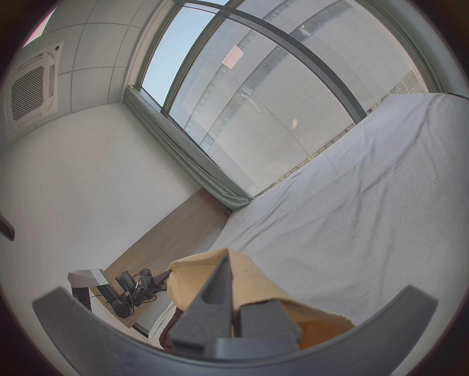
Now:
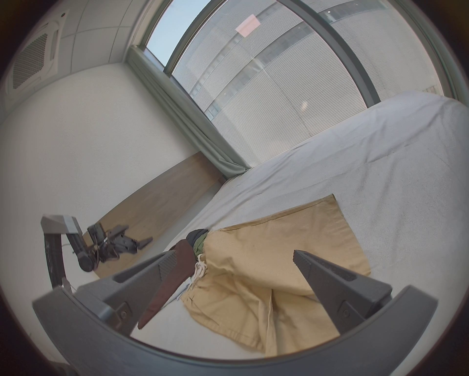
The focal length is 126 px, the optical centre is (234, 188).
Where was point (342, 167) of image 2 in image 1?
[338, 199]
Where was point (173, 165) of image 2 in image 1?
[179, 203]
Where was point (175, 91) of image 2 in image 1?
[173, 132]
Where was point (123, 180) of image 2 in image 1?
[132, 222]
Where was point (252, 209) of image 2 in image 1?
[262, 246]
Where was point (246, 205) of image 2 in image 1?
[255, 242]
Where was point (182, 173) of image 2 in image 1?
[189, 211]
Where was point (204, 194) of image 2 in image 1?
[211, 229]
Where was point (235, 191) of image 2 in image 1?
[242, 226]
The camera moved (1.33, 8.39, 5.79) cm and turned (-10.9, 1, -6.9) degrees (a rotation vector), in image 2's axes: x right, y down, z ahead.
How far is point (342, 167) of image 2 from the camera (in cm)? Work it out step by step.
In image 1: (338, 199)
Lens distortion: too large to triangulate
Depth by eye ≈ 34.5 cm
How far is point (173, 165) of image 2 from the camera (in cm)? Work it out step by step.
In image 1: (179, 203)
Lens distortion: small
With the camera's turn undone = (179, 203) rotated by (10.9, -1, 6.9) degrees = (176, 172)
Disparity in y = 172 - 165 = 7 px, too small to triangulate
Depth by eye ≈ 119.1 cm
